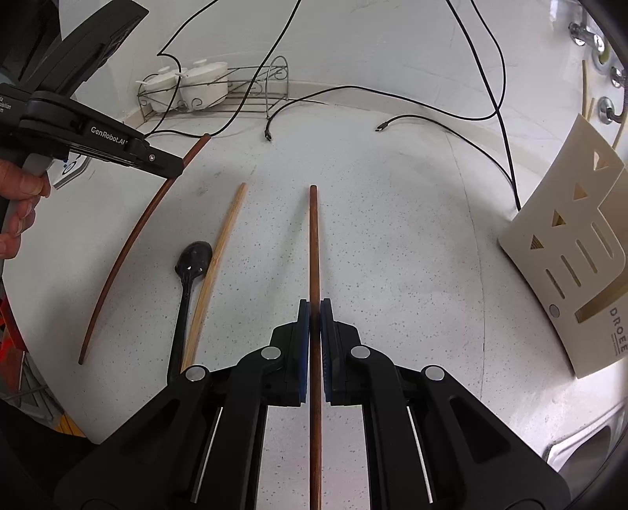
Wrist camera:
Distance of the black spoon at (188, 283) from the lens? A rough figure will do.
7 inches.
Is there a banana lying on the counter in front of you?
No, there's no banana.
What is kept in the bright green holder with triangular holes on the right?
That holder is beige, not green; its contents aren't clear.
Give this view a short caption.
Gripper over a white counter with chopsticks and utensils
